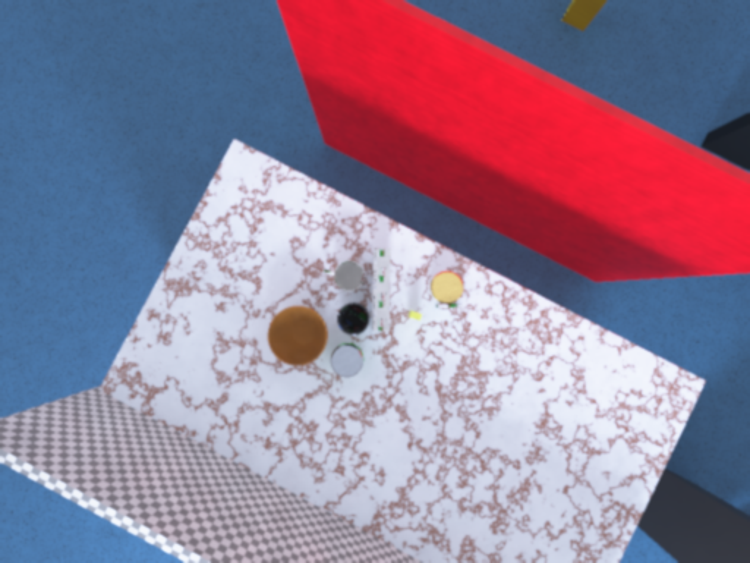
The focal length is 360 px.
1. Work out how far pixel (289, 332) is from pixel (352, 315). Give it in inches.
6.7 inches.
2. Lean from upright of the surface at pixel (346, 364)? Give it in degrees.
90 degrees.
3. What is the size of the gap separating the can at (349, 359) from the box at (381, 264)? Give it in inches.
2.4 inches.
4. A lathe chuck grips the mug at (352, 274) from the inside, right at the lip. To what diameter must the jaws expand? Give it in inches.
2.9 inches.
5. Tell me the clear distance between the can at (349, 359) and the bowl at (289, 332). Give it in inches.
1.1 inches.
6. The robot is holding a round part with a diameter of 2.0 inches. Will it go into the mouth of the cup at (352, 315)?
Yes.
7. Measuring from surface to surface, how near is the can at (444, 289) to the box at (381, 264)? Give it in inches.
4.2 inches.
